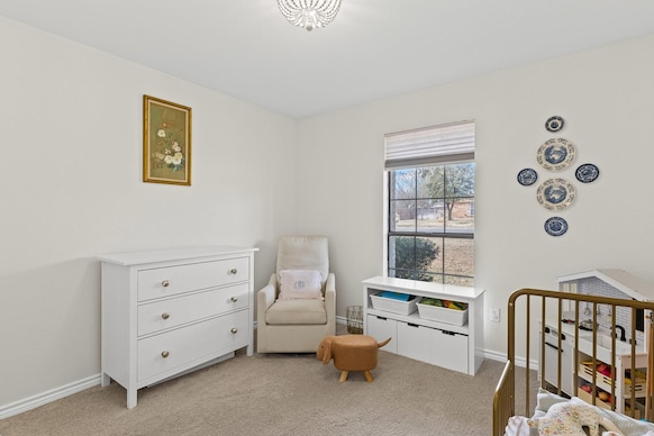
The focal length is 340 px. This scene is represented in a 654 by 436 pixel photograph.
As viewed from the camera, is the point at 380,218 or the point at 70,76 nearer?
the point at 70,76

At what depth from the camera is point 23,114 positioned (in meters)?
2.17

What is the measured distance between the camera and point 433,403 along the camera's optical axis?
2227 millimetres

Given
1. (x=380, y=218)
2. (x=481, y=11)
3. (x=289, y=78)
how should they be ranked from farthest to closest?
(x=380, y=218) > (x=289, y=78) > (x=481, y=11)

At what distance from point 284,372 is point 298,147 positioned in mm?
2592

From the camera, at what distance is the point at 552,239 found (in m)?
2.58

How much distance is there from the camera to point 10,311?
2147 mm

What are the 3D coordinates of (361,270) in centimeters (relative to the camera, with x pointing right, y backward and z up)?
(38, -367, -57)

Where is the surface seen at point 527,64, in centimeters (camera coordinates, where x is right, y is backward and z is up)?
(162, -264, 124)

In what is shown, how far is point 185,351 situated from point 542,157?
3104 millimetres

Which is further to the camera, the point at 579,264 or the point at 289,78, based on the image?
the point at 289,78

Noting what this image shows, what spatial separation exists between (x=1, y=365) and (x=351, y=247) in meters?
2.85

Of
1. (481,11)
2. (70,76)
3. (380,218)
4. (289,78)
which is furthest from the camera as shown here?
(380,218)

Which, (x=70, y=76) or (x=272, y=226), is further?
(x=272, y=226)

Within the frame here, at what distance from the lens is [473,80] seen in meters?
2.92

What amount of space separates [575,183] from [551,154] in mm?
281

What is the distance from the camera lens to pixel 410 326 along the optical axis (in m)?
2.92

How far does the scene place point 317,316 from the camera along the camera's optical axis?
116 inches

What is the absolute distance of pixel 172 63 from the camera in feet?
8.79

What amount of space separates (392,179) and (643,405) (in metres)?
2.50

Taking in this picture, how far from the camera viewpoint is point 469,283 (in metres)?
3.16

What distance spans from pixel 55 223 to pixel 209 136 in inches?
56.0

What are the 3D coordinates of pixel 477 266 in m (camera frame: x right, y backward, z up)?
(1.33, -2.95, -0.43)
